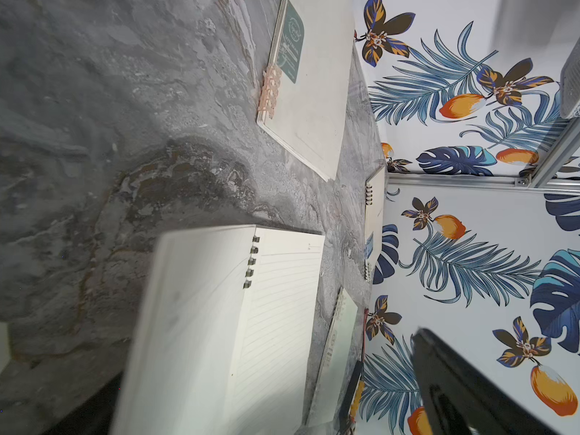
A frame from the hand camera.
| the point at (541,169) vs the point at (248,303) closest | point at (248,303) |
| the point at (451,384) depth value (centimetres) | 7.3 |
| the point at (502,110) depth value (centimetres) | 50.0 |
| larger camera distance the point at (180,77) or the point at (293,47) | point at (293,47) |
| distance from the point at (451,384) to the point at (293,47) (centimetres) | 28.8 |
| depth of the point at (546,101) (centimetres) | 45.0 |
